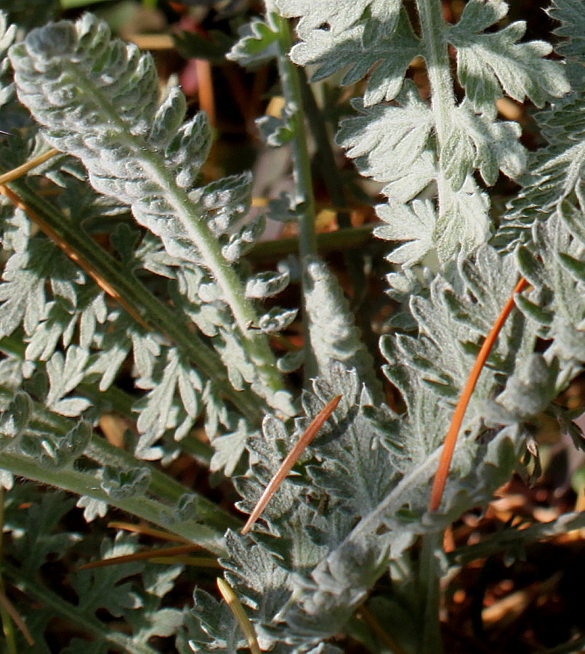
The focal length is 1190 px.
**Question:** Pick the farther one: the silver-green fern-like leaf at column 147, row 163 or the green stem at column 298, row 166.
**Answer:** the green stem

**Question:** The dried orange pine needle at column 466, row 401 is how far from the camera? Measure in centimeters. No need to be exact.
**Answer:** 13 cm

